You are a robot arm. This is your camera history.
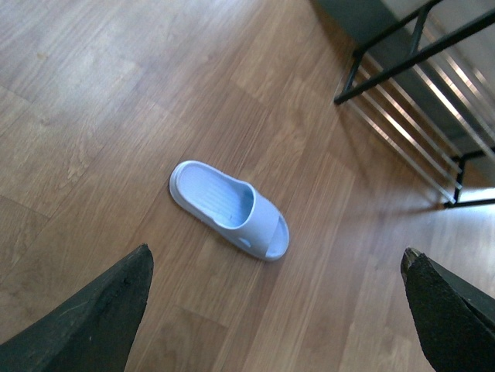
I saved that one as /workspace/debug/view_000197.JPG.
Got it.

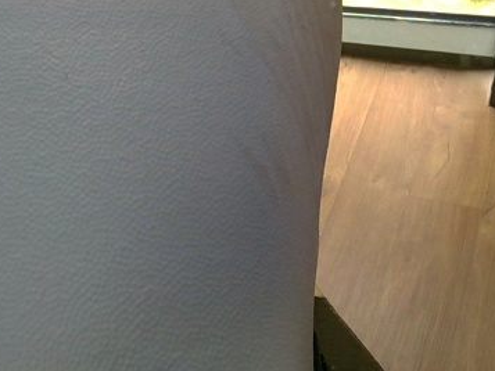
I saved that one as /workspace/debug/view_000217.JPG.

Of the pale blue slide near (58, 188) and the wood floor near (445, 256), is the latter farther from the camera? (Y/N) Y
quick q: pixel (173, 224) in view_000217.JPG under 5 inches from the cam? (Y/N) Y
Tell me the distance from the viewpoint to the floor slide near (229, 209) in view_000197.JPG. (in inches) approx. 21.1 inches
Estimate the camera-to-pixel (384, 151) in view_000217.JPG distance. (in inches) approx. 32.6 inches
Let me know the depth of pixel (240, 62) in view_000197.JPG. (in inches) approx. 24.4 inches
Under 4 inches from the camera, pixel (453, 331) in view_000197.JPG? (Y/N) Y
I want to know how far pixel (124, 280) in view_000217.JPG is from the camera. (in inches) approx. 2.5 inches
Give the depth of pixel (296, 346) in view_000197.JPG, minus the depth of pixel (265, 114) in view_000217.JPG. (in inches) 19.8 inches
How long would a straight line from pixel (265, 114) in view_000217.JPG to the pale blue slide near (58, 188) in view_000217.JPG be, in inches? approx. 1.1 inches
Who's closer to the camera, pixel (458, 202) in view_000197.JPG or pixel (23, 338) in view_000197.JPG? pixel (23, 338) in view_000197.JPG
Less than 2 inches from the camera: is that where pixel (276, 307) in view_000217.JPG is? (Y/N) N
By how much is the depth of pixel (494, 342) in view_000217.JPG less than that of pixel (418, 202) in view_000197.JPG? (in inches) 9.0 inches
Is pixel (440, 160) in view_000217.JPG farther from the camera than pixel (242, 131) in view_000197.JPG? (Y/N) Y
